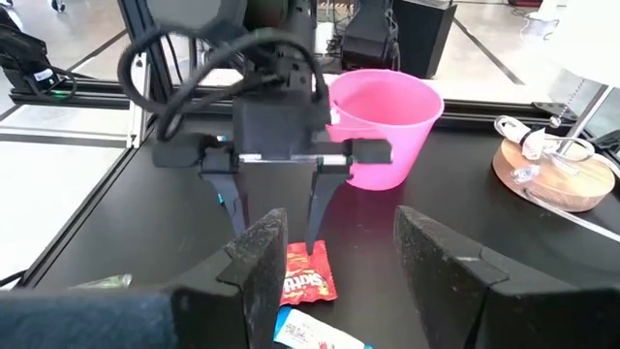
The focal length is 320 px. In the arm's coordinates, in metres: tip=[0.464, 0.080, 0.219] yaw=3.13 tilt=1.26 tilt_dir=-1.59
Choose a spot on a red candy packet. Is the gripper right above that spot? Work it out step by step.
Red candy packet: at (308, 280)
Going straight down, the gripper lands: below the picture
Gap right in the picture ≈ -0.004 m
Gap up in the picture ≈ 0.107 m
Picture right, in the arm's axes = (cos(yaw), sin(yaw)) = (cos(3.13), sin(3.13)) = (-1.000, 0.012)
Picture up, in the arm's axes = (-sin(yaw), cos(yaw)) = (-0.012, -1.000)
Move = gap right · picture right + gap up · picture up = -0.004 · (-1.000, 0.012) + 0.107 · (-0.012, -1.000) = (0.003, -0.107) m
Target = tip + move = (0.464, 0.080) + (0.003, -0.107) = (0.467, -0.027) m
Distance to move = √(0.003² + (-0.107)²) = 0.107 m
Lined up (within 0.02 m)? 0.107 ≥ 0.02, so no
